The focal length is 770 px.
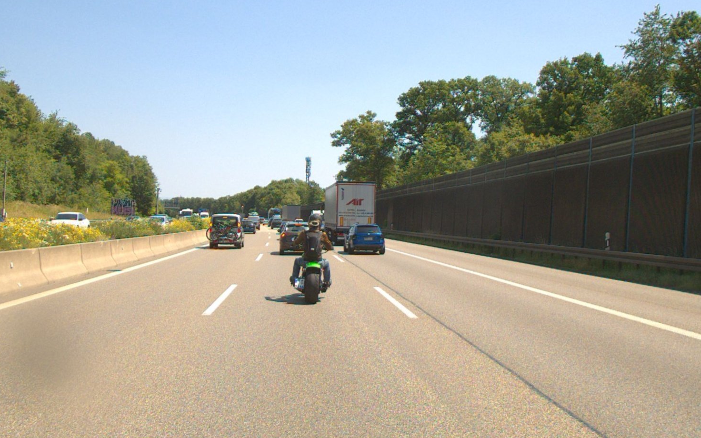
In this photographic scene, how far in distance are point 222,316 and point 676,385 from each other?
23.0 ft

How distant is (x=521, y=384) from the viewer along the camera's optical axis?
7422 mm

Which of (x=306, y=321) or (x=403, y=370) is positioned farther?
(x=306, y=321)

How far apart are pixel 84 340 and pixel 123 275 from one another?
1167 centimetres

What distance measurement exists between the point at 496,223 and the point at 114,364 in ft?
124

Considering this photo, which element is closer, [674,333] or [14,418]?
[14,418]

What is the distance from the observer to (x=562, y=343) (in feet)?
33.2

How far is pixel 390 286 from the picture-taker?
1908 centimetres

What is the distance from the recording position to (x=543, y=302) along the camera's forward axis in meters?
15.4

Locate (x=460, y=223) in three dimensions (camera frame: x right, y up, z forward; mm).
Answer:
(7560, -314, 53239)

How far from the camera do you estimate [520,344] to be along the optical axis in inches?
397

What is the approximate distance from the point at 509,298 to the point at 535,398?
934 cm

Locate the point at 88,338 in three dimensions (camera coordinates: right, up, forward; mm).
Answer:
(-3405, -1475, 9854)

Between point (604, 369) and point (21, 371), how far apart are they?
6.08 m

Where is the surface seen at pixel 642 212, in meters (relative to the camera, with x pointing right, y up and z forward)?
(9.87, 0.21, 26.43)

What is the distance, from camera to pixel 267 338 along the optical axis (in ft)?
32.9

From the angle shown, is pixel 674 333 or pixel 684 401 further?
pixel 674 333

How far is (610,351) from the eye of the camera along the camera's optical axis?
948 centimetres

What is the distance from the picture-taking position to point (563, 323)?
12170mm

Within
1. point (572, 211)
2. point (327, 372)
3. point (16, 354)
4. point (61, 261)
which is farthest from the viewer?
point (572, 211)

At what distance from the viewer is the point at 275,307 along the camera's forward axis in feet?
44.9

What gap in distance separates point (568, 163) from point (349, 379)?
2835cm

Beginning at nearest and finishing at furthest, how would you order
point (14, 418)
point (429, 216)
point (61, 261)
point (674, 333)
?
1. point (14, 418)
2. point (674, 333)
3. point (61, 261)
4. point (429, 216)
